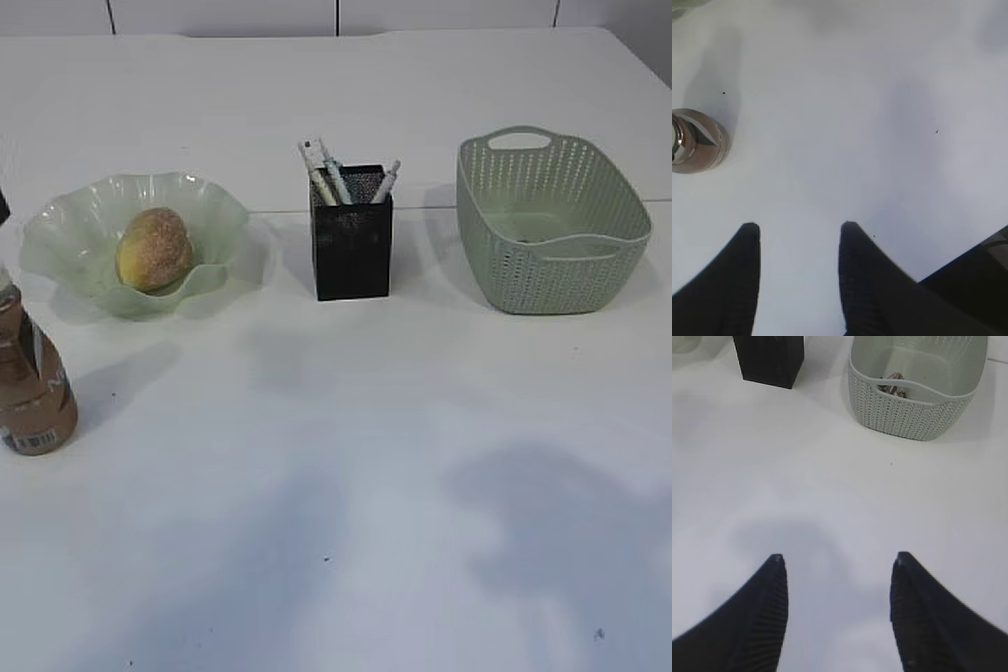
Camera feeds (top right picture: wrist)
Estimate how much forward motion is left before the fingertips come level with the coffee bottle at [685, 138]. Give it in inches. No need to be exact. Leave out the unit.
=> 5
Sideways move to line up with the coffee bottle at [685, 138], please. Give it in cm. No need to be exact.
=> left by 8
